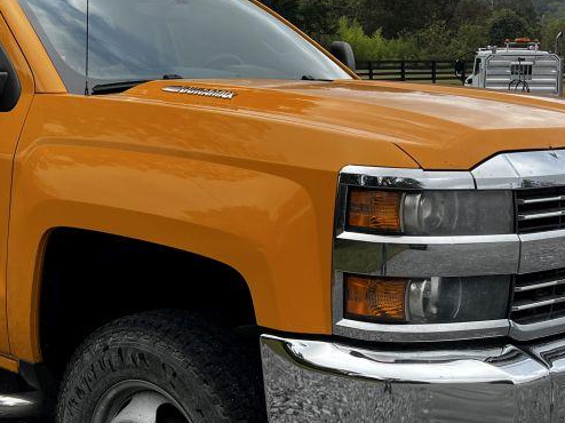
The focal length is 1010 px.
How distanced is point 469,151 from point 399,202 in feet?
0.76

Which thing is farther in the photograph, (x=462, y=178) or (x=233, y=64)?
(x=233, y=64)

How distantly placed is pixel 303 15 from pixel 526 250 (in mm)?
61357

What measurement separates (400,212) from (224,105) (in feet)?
2.26

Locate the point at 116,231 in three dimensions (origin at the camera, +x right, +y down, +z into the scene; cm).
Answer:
(-49, 6, 297)

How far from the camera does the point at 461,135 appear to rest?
263 cm

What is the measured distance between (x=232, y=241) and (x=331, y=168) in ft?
1.13

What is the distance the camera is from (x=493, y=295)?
263 centimetres

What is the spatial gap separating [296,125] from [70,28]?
1.30m

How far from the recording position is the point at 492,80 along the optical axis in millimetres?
25372

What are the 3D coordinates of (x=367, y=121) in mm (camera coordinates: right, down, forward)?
(224, -241, 2741)

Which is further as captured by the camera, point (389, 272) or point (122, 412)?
point (122, 412)

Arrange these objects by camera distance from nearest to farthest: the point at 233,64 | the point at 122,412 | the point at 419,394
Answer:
the point at 419,394
the point at 122,412
the point at 233,64

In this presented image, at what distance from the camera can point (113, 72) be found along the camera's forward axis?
3.49m

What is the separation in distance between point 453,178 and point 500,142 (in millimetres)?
221

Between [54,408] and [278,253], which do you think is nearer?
[278,253]

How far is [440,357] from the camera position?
2569 millimetres

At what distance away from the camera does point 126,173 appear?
295cm

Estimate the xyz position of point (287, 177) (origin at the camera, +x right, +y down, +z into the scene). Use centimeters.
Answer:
(1, -9, 262)

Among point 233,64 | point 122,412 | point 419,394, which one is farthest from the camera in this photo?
point 233,64

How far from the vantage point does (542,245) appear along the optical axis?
8.74 ft

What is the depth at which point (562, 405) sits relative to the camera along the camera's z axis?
2.66 meters

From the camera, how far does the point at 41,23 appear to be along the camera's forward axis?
3.55 meters
